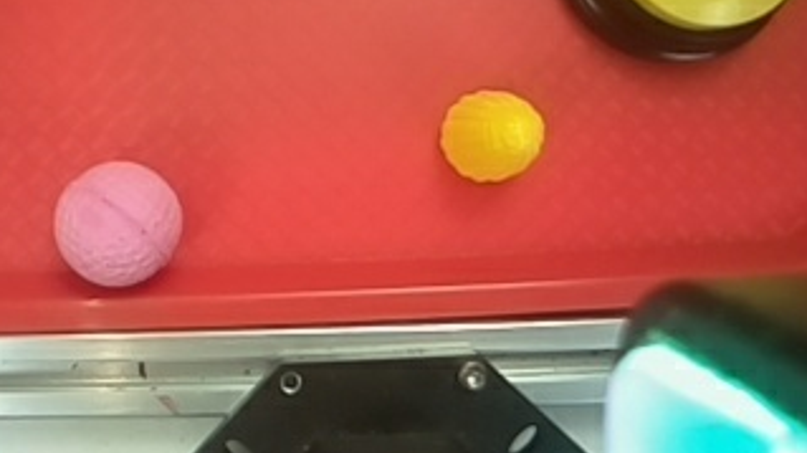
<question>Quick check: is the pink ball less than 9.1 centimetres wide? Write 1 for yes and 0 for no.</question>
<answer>1</answer>
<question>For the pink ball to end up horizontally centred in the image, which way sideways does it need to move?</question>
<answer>Right.</answer>
